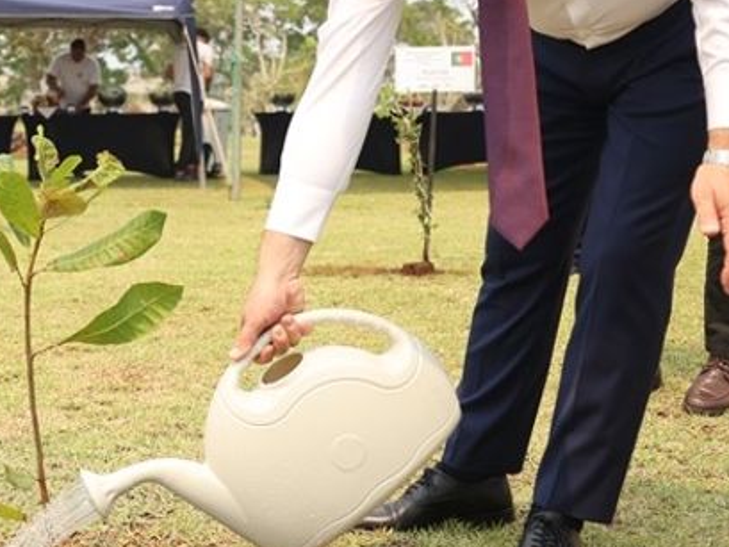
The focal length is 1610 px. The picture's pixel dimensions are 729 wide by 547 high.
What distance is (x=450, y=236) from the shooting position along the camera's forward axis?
33.6ft

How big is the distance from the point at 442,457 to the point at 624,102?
0.84m

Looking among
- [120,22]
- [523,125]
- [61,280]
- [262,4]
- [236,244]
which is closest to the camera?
[523,125]

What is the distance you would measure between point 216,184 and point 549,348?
14020 mm

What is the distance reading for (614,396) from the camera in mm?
2988

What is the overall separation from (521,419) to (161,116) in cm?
1520

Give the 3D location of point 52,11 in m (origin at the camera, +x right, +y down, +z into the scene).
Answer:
(-3.07, -2.60, 15.64)

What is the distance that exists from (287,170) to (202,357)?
108 inches

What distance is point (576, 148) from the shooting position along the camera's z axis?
10.3 ft

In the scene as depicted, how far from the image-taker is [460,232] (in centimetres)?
1054

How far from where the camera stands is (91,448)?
395 centimetres

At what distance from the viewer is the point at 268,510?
2.57 meters

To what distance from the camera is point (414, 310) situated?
21.5ft

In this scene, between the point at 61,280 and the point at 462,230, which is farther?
the point at 462,230

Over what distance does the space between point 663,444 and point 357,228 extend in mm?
6761

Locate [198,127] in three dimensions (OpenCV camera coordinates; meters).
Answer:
(-1.70, -1.50, 16.50)

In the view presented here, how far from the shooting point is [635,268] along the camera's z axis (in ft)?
9.71

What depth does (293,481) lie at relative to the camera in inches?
101

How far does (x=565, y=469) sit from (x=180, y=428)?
148 cm

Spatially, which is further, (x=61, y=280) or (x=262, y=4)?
(x=262, y=4)

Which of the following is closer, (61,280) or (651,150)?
(651,150)

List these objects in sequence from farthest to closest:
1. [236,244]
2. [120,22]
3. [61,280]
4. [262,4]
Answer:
[262,4]
[120,22]
[236,244]
[61,280]

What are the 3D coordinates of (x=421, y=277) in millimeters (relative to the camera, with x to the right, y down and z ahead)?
(258, 14, 7801)
